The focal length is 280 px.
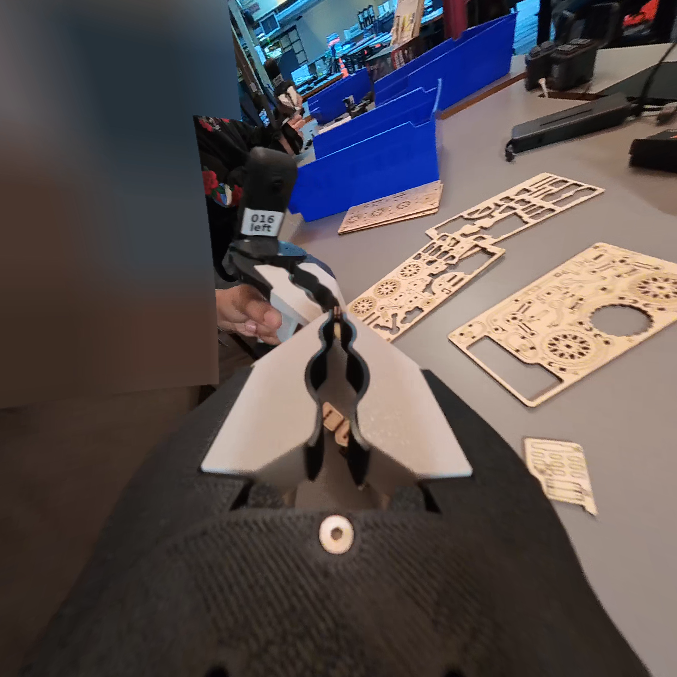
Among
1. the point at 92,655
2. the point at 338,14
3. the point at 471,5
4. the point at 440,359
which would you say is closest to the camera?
the point at 92,655

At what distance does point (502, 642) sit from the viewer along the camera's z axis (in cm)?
3.9

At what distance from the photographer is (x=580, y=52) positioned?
476mm

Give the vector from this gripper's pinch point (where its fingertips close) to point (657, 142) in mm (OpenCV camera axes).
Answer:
(318, -181, 131)

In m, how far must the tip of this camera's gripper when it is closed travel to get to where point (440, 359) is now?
0.136

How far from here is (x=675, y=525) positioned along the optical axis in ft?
0.448

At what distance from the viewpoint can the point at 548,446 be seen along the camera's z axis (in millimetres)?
175

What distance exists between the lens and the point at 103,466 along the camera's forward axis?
0.203m

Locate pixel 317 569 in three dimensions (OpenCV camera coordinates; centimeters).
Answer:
(-0.3, 3.7, 4.6)

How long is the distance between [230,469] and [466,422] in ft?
0.198

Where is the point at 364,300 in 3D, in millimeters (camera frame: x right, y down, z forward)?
(31, -45, 343)

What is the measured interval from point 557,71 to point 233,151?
91.5 cm

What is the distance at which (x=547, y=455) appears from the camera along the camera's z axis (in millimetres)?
172

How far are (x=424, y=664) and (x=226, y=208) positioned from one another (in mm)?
1181

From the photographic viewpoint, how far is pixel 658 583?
0.418 ft

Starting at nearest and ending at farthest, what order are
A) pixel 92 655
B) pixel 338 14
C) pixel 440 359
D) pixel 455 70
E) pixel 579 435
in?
pixel 92 655 → pixel 579 435 → pixel 440 359 → pixel 455 70 → pixel 338 14

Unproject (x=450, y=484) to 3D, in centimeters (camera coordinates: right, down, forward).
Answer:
(2.4, 3.2, 6.2)

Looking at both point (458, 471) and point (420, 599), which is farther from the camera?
point (458, 471)

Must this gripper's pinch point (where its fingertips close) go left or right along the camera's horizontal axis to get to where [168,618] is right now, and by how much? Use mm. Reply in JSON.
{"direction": "left", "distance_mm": 24}

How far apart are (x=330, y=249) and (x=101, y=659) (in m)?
0.476

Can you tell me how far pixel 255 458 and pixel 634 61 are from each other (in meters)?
0.838

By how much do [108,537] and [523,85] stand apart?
0.941 m

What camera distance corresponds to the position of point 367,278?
1.234 feet

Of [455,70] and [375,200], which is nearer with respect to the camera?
[375,200]

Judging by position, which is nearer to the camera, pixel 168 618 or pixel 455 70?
pixel 168 618

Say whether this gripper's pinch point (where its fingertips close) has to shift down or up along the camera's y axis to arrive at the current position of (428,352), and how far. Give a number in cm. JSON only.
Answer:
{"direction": "down", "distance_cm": 2.7}

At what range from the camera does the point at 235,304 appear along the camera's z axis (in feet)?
0.944
